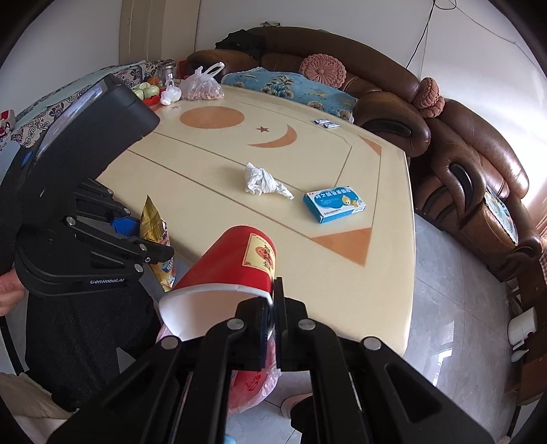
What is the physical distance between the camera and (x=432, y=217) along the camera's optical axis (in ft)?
3.780

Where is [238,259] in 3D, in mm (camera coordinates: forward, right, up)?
(119, -19, -16)

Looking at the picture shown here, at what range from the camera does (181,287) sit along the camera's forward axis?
0.103m

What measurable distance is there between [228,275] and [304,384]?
0.674 meters

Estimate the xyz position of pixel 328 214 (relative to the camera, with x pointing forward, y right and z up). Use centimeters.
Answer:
(34.8, 9.7, 2.8)

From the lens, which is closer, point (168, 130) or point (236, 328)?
point (236, 328)

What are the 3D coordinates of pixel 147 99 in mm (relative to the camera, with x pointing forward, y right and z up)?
(578, -467, 497)

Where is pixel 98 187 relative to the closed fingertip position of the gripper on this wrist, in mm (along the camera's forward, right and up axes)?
(5, -151, 74)

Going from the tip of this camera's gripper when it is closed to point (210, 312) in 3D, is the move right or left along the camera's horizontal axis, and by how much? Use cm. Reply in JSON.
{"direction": "left", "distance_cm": 3.9}

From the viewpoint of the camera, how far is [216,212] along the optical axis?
336 mm

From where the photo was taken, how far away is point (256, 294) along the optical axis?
0.101 metres

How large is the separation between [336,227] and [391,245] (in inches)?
4.81

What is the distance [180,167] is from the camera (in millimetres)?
395

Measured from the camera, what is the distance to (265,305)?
0.314ft

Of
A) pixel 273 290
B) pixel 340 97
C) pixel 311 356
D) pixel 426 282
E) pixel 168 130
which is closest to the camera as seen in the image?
pixel 311 356

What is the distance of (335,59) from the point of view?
3.828ft

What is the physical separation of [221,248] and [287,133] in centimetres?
51.9

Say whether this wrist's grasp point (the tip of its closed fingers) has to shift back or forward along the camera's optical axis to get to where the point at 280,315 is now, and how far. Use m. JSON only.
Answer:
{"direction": "back", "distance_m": 0.041}

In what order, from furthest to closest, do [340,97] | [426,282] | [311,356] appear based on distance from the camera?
[340,97] > [426,282] > [311,356]

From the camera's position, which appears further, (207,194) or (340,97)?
(340,97)

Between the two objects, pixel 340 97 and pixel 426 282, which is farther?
pixel 340 97

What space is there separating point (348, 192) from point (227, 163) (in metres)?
0.255

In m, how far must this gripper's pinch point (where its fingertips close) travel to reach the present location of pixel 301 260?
0.183

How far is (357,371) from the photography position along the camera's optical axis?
0.062 metres

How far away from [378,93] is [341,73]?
1.175ft

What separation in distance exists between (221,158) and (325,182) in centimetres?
23.3

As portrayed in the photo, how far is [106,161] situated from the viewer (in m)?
0.064
